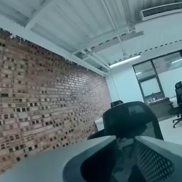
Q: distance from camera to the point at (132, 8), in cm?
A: I'd say 217.8 centimeters.
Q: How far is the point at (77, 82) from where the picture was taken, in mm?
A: 3739 millimeters.
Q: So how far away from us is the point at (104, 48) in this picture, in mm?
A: I'd estimate 3932 millimeters.
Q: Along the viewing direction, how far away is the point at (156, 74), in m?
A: I'd say 5.131 meters.
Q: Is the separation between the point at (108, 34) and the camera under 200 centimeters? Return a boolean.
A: False
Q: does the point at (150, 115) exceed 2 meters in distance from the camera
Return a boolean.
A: False
